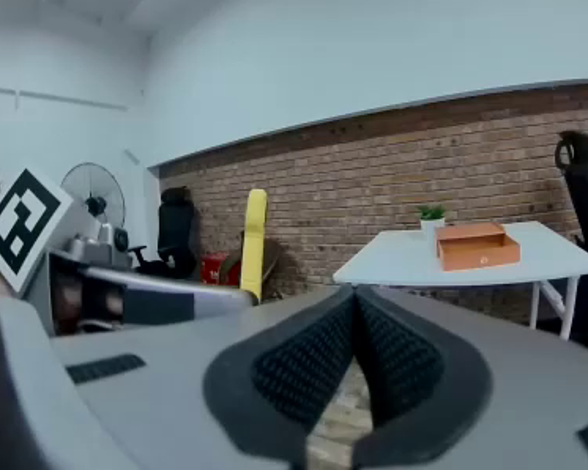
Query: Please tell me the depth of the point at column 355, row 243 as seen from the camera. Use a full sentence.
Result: The distance between the lens and the point at column 355, row 243 is 5.1 ft.
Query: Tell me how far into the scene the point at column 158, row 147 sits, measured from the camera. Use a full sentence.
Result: Measured from the camera, the point at column 158, row 147 is 8.4 ft away.
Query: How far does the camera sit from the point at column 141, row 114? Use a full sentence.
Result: The point at column 141, row 114 appears at a camera distance of 8.9 ft.
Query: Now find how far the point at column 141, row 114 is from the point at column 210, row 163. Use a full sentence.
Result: The estimated distance from the point at column 141, row 114 to the point at column 210, row 163 is 5.1 ft.
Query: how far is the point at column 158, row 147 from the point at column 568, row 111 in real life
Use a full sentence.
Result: Measured point to point, the point at column 568, row 111 and the point at column 158, row 147 are 11.9 ft apart.
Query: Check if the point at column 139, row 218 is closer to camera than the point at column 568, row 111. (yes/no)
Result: no
